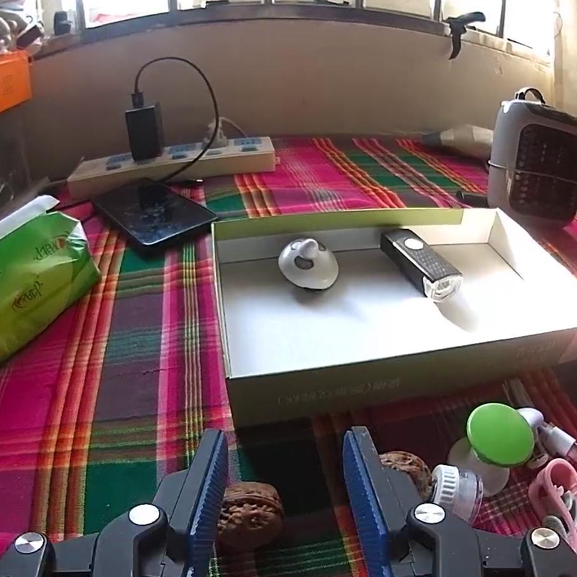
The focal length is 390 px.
Q1. Taking depth into account, what's the distance between the white dome-shaped gadget at <308, 262> and the black phone at <155, 216>, in millimeters?
A1. Around 165 mm.

Q2. How wide does the white dome-shaped gadget at <308, 262> measure, in millimeters?
A2. Maybe 40 mm.

Q3. How far is the green tissue pack from me, looking through this camera, in millimeters?
A3. Roughly 220 mm.

